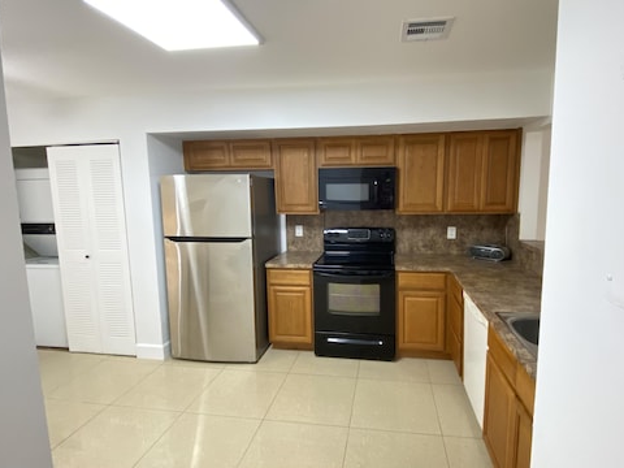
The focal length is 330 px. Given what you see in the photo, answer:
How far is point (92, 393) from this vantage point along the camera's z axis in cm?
281

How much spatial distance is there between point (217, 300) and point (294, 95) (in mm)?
1952

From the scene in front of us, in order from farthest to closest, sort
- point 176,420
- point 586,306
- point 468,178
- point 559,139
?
1. point 468,178
2. point 176,420
3. point 559,139
4. point 586,306

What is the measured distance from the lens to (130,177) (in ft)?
10.4

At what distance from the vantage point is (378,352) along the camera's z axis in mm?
2983

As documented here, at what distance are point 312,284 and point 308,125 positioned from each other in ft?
4.71

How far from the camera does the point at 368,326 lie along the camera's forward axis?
3.00 metres

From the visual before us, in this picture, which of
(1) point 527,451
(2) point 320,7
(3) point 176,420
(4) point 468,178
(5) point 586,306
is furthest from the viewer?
(4) point 468,178

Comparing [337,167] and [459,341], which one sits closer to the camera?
[459,341]

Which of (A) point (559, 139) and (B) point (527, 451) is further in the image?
(B) point (527, 451)

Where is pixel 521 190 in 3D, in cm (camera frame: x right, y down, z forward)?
(185, -38, 272)

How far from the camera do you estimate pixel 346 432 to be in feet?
7.04

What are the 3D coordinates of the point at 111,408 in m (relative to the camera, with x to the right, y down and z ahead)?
(-1.49, 1.31, 2.60)

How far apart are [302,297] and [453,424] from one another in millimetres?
1626

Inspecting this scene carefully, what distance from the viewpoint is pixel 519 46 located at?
1.94m

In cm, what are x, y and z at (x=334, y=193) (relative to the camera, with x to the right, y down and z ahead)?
(24, -40, 316)

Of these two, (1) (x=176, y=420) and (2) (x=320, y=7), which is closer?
(2) (x=320, y=7)

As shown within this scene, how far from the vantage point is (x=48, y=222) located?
3.75m

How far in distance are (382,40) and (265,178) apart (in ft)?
5.48

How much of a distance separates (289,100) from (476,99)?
1509 millimetres

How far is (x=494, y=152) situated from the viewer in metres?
2.83

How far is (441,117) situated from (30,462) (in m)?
2.84

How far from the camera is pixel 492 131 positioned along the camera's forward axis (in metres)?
2.81
